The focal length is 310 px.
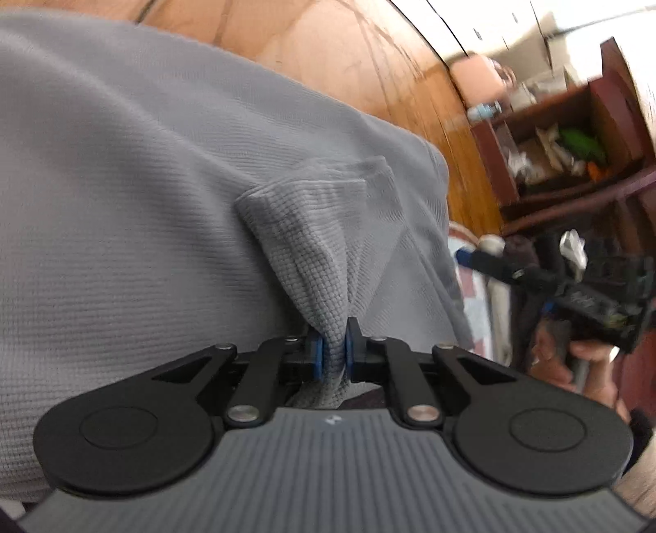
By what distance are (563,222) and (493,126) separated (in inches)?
19.99

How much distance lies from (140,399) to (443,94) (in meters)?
1.011

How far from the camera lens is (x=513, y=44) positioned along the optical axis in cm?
99.6

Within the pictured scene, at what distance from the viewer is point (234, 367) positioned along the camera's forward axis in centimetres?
9.2

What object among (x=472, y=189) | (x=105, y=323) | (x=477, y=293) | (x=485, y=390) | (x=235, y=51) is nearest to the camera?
(x=485, y=390)

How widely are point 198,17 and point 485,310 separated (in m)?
0.562

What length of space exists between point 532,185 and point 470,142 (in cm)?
37.0

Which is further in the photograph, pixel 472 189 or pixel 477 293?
pixel 472 189

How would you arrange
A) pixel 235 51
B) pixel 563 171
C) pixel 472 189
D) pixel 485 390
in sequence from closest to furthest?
pixel 485 390
pixel 235 51
pixel 472 189
pixel 563 171

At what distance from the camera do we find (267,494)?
0.134 feet

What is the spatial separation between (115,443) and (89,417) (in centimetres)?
1.2

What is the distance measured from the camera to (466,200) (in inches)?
23.59

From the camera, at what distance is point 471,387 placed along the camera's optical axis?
2.73 inches

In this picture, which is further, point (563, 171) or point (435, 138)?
point (563, 171)

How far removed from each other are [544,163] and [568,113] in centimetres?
25.3

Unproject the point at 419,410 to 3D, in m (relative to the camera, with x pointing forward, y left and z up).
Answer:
(0.063, -0.020, -0.034)

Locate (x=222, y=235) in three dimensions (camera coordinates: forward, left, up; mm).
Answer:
(131, 48, 12)

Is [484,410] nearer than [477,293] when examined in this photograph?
Yes

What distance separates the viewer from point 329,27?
13.47 inches

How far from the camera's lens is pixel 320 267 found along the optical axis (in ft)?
0.420

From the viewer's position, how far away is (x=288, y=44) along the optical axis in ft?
0.828

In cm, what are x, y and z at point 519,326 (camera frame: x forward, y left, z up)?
(45.3, -32.9, -11.3)

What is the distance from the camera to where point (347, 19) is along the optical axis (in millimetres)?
406
